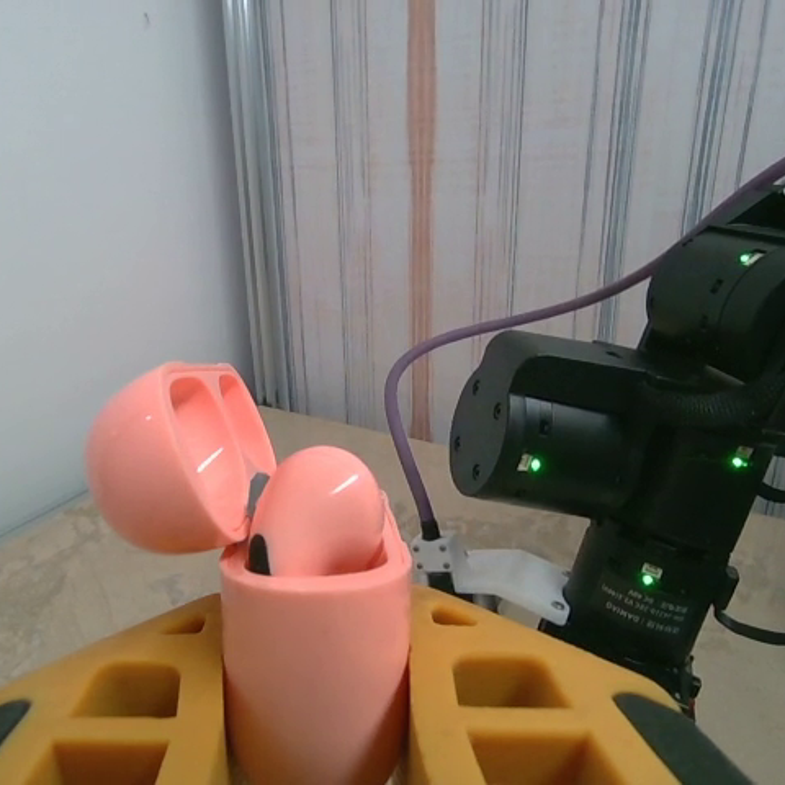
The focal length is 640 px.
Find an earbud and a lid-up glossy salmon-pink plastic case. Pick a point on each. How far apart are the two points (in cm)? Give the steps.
Earbud: pixel (318, 522), depth ~ 6.8 cm
Lid-up glossy salmon-pink plastic case: pixel (313, 645), depth ~ 6.1 cm
Gap in the image plane ~ 1.0 cm
Depth gap = 6.8 - 6.1 = 0.7 cm
Distance = sqrt(gap in the image plane**2 + depth gap**2) = sqrt(1.0**2 + 0.7**2) = 1.2 cm
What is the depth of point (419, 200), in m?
0.792
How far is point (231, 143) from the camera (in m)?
0.946
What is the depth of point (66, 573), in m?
0.590
